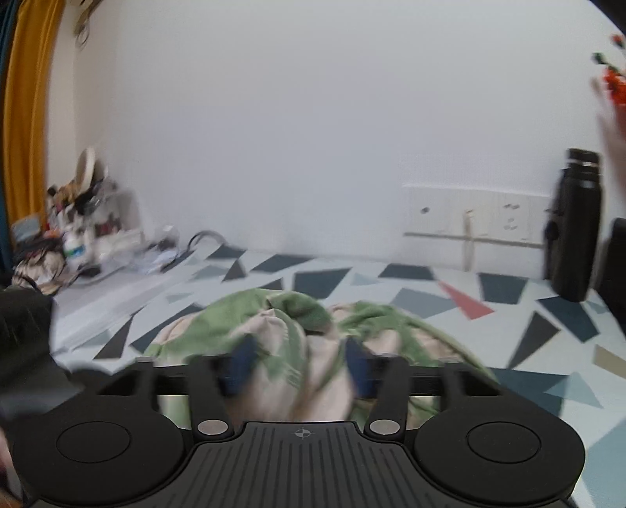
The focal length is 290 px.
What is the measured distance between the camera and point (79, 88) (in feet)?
3.237

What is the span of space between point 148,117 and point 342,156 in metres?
0.698

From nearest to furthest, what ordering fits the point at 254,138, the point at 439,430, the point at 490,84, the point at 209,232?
the point at 439,430 < the point at 490,84 < the point at 254,138 < the point at 209,232

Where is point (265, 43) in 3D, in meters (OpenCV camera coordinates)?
(-0.077, -0.535, 0.524)

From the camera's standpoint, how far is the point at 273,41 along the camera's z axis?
0.515 m

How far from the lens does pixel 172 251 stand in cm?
87.1

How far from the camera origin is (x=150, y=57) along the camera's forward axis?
70.2 cm

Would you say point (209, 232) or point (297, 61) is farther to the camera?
point (209, 232)

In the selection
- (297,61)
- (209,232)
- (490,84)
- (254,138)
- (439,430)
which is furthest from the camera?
(209,232)

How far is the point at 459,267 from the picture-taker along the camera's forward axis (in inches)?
20.60

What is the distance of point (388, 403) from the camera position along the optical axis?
0.220ft

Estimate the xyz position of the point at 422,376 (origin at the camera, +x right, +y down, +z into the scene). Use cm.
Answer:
(3.9, 3.2, 8.2)

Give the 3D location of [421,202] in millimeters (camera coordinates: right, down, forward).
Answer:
(238, -137, 523)

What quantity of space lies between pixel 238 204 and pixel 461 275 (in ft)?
1.811

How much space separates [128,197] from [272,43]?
2.584 feet

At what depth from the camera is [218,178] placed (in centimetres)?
73.1

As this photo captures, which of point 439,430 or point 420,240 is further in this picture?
point 420,240

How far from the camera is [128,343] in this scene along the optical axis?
1.313 ft

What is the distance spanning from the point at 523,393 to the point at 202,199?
32.82 inches

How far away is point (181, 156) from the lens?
2.522 feet

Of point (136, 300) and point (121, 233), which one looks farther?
point (121, 233)

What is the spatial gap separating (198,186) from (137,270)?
11.65 inches

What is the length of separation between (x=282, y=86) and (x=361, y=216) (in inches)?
13.54
